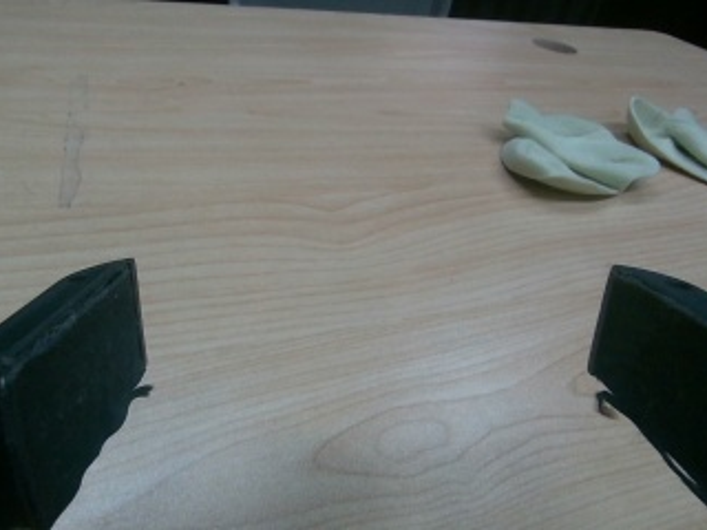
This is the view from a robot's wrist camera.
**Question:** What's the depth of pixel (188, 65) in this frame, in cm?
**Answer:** about 35.6 centimeters

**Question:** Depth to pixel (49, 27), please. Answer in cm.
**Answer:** about 37.2 centimeters

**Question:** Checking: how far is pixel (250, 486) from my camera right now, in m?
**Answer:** about 0.131 meters

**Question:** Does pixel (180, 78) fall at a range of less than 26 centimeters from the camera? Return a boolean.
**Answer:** false

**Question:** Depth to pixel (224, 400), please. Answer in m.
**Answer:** about 0.150 meters

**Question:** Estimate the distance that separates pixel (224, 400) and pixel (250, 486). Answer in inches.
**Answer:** about 1.1 inches

